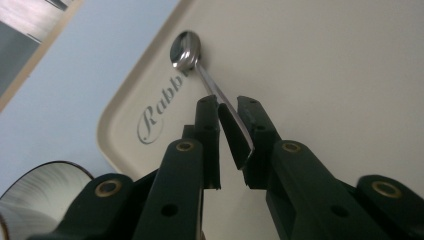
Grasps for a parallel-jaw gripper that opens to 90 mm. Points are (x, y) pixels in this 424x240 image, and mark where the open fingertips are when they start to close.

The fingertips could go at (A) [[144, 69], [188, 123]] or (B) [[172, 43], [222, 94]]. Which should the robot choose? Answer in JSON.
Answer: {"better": "B", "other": "misses"}

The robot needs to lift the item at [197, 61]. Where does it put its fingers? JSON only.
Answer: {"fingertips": [[163, 73], [217, 37]]}

